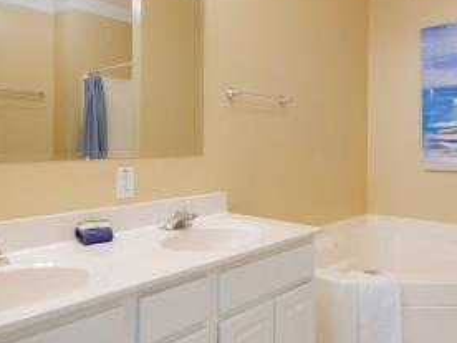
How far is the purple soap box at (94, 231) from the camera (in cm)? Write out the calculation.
Opposite edges: (74, 234), (113, 230)
Actual span ≈ 13.8 cm
Span in pixels = sqrt((113 - 74)^2 + (234 - 230)^2) = 39 px
Focal length ≈ 430 px
Distance from the camera = focal length * actual span / span in pixels = 430 * 13.8 / 39 = 152.2 cm
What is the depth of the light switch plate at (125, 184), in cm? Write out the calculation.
Opposite edges: (125, 166), (125, 199)
Actual span ≈ 13.2 cm
Span in pixels = 199 - 166 = 33 px
Distance from the camera = focal length * actual span / span in pixels = 430 * 13.2 / 33 = 172.0 cm
